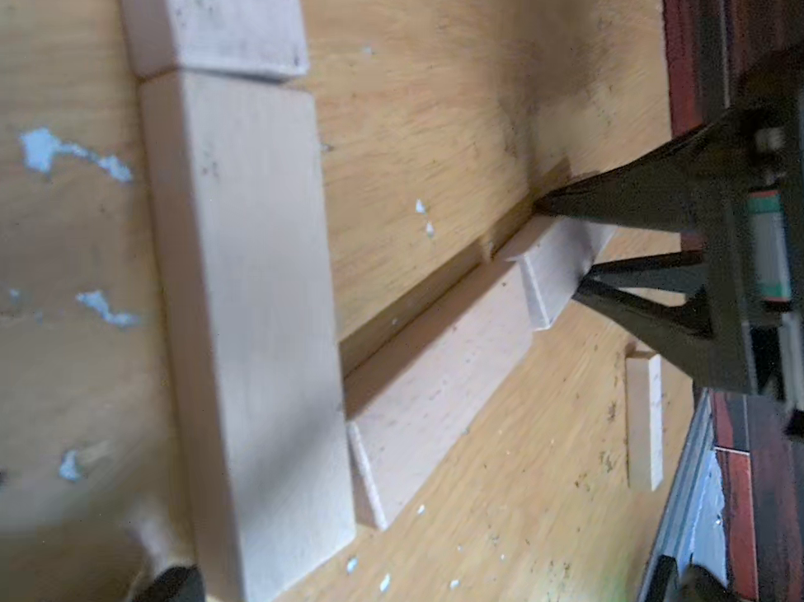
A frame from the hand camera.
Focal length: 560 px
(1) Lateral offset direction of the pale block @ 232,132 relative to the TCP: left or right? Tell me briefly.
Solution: Left, no doubt.
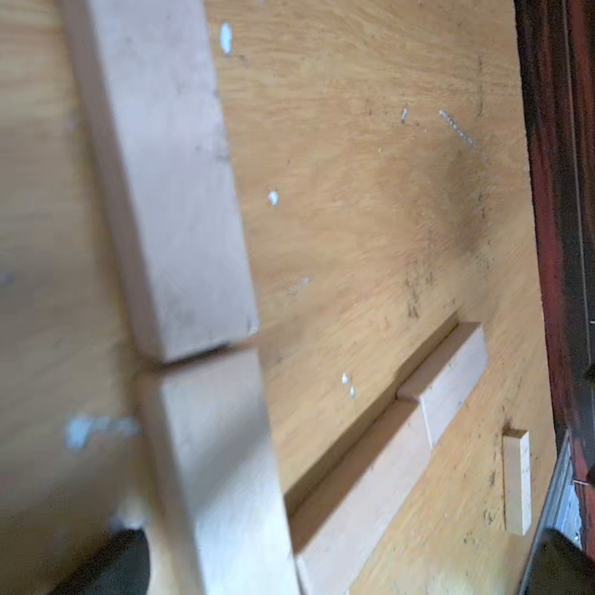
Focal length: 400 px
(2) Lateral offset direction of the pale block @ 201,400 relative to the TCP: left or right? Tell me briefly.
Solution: Left, no doubt.
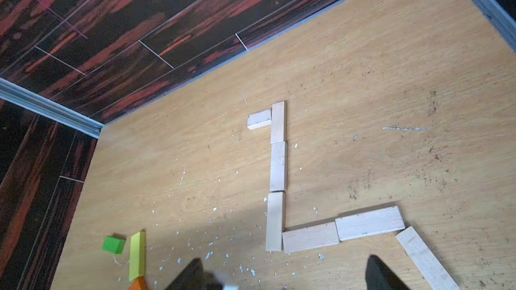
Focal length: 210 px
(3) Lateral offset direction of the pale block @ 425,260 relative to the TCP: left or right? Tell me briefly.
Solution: Right, no doubt.
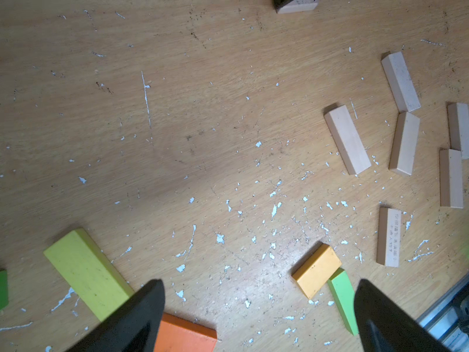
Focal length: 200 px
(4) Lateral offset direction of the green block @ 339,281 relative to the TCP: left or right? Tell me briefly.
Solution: Right, no doubt.
